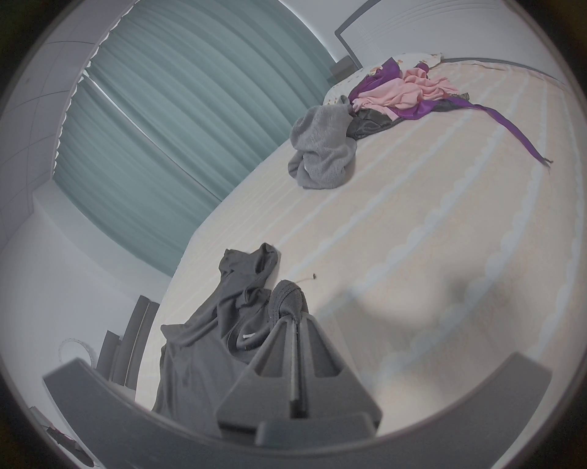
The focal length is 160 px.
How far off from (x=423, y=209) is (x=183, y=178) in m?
1.782

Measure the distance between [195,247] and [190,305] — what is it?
56.0 centimetres

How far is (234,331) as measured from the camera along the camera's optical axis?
207 mm

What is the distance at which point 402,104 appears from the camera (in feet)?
0.806

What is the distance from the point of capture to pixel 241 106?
1.072 m

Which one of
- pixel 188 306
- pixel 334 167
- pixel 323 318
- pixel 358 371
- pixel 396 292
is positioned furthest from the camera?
pixel 188 306

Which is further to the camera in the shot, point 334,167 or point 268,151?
point 268,151

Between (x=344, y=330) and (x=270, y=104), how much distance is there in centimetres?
156.3

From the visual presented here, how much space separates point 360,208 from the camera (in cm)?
20.9

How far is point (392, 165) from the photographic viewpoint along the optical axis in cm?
21.2

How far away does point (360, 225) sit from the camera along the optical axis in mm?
193

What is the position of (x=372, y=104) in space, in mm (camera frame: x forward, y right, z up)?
(292, 195, 319)

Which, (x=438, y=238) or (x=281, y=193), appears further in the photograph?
(x=281, y=193)

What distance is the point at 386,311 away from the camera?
4.66 inches

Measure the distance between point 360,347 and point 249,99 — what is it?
5.260 ft

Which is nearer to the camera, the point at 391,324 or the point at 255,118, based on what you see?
the point at 391,324

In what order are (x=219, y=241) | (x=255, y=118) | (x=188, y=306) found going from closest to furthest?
1. (x=188, y=306)
2. (x=219, y=241)
3. (x=255, y=118)

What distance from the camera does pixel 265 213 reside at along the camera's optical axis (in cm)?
41.3

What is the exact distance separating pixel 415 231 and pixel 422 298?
69mm

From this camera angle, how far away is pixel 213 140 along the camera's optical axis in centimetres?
119.0

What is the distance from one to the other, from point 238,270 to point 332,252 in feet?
0.605

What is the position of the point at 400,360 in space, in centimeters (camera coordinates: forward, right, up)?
(8.7, 8.3, -9.7)

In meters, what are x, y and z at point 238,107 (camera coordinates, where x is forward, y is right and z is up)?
(1.070, -0.457, 1.078)
